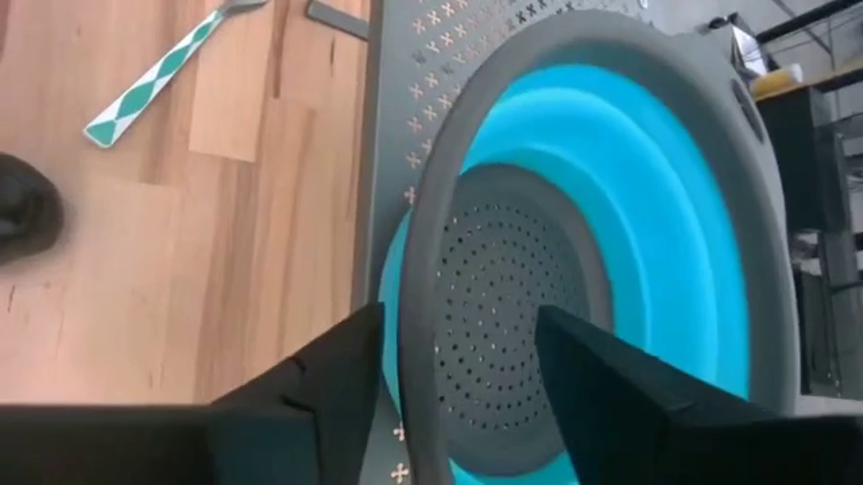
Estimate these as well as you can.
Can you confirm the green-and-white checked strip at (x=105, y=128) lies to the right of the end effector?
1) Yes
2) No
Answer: 2)
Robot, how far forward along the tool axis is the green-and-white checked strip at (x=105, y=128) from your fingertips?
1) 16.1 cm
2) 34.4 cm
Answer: 1)
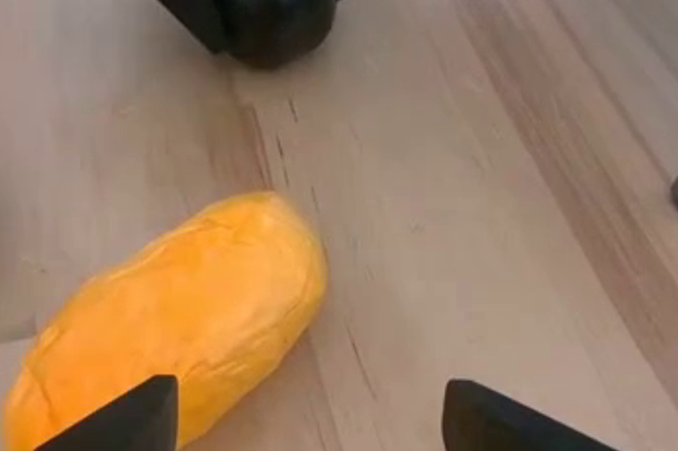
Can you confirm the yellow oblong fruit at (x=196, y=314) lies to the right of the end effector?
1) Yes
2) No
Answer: 2)
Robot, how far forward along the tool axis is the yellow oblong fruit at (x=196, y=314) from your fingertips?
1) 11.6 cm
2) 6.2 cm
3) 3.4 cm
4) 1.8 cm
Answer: 2)
